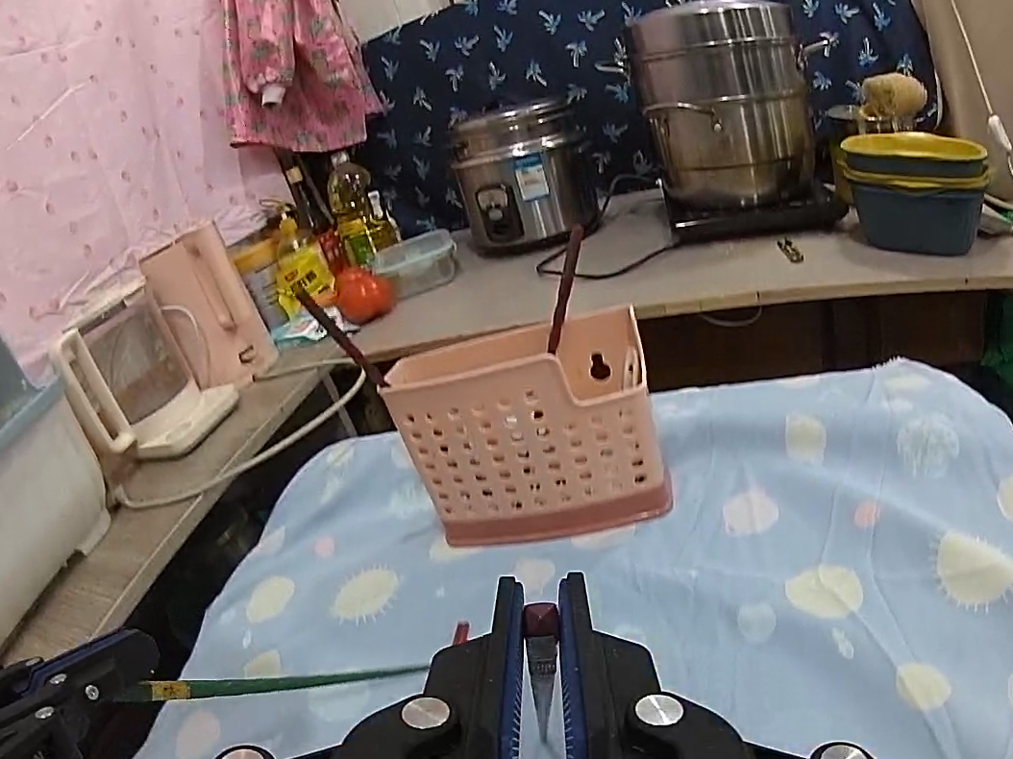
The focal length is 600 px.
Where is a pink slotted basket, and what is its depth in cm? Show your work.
Location: (526, 443)
Endpoints: (414, 462), (651, 409)
Apparent size = √((651 - 414)² + (462 - 409)²) = 243 px
Real size ≈ 18.0 cm
Distance = focal length × real size / apparent size = 600 × 18.0 / 243 = 44.4 cm
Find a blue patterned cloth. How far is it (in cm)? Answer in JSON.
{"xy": [541, 36], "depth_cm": 99.7}
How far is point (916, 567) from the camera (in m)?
0.320
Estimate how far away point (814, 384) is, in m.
0.535
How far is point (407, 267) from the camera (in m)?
0.949
